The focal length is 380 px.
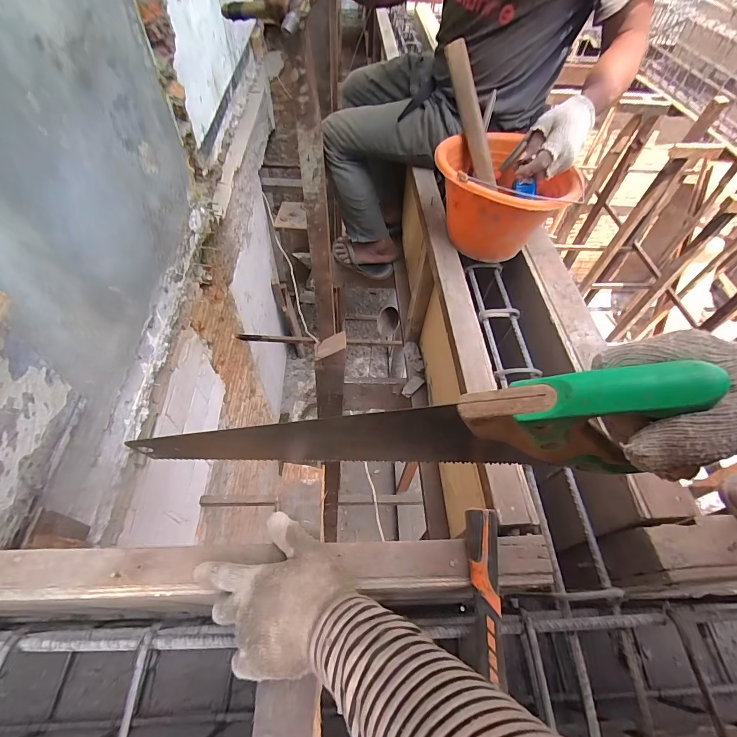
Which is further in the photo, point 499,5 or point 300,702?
point 499,5

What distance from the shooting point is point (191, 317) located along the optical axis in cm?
172.3

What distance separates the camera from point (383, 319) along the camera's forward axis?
6.201ft

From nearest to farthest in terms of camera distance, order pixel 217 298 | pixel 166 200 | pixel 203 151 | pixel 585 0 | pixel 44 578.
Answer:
pixel 44 578 → pixel 585 0 → pixel 166 200 → pixel 203 151 → pixel 217 298

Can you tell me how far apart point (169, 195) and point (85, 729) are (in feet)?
5.07

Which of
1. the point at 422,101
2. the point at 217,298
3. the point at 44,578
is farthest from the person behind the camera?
the point at 217,298

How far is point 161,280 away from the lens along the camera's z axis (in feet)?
4.61

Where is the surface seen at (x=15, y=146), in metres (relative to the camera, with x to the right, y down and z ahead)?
(-0.712, -0.447, 0.746)

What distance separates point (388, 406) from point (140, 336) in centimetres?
85.9

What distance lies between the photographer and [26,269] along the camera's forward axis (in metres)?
0.78

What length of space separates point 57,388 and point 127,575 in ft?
2.17

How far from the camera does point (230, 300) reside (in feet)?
7.81

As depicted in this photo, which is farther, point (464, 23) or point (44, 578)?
point (464, 23)

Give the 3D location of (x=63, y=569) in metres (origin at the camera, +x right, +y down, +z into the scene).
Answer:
(-0.334, 0.219, 0.418)

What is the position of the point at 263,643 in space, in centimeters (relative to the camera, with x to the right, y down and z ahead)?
(-9.5, 24.8, 34.7)

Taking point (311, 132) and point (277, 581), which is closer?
point (277, 581)

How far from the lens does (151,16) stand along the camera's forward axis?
126.0 centimetres

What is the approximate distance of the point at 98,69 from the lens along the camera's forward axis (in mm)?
1034

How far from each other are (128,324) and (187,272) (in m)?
0.52

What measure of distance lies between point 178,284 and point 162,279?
5.33 inches

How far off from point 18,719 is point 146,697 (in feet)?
0.62

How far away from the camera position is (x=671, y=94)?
6.488ft

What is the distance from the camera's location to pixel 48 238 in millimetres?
849
